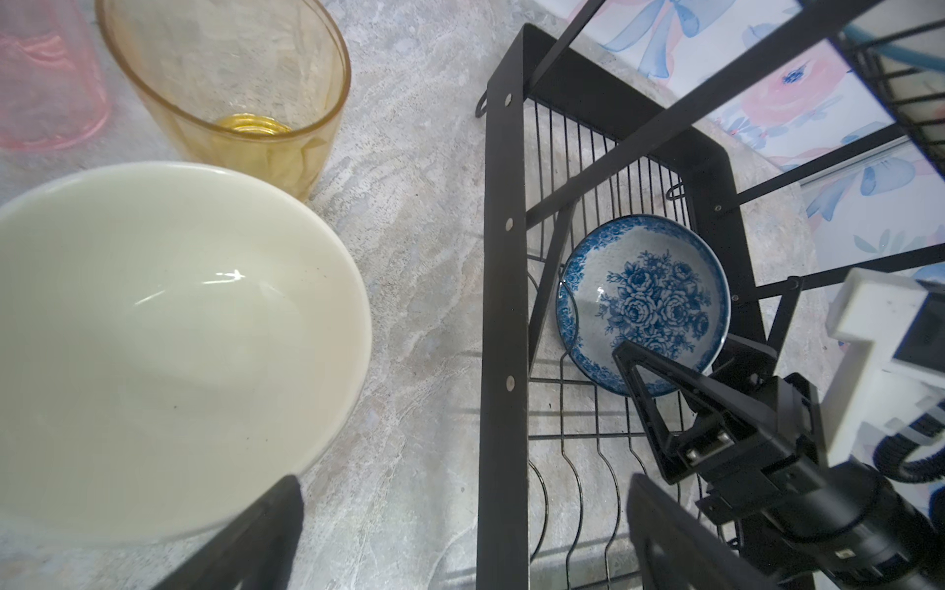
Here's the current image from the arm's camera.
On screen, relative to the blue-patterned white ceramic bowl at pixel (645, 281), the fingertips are lower.
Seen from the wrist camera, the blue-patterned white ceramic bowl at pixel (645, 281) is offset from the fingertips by 137 mm to the right.
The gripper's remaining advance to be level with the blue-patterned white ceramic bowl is 165 mm.
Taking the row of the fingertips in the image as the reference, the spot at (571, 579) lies below it.
